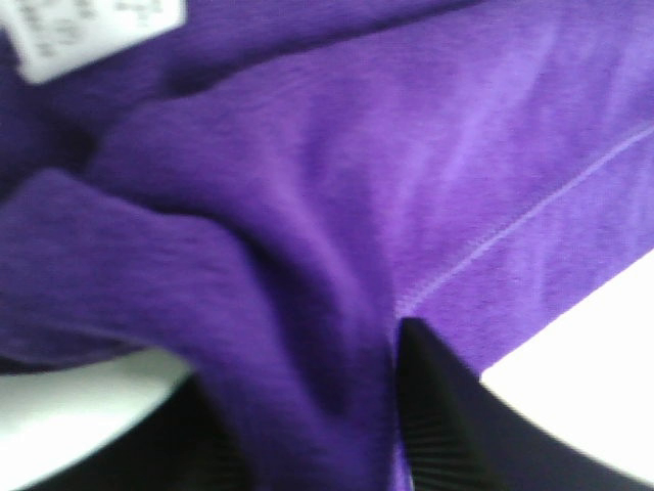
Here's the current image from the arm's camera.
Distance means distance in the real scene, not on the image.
**Question:** What's the distance between the spot at pixel (85,59) and the spot at pixel (187,448)?
**Answer:** About 6.9cm, straight-line.

**Question:** From the viewpoint of this shot, is the spot at pixel (156,195) under 4cm away? Write 1 for yes and 0 for no.
**Answer:** 0

**Question:** Tell me the distance from the camera to the spot at pixel (166,38).
**Answer:** About 9.4cm.

**Question:** Tell me how far into the scene the spot at pixel (180,327) sits, measured from the camera.
**Answer:** Its depth is about 8.3cm.

**Question:** Estimate depth: the spot at pixel (117,303).
**Answer:** 8.3cm from the camera.

**Question:** Depth to the spot at pixel (187,448), please.
**Answer:** Around 8.9cm.

**Question:** The spot at pixel (241,208): less than 20cm from camera? Write 1 for yes and 0 for no.
**Answer:** 1

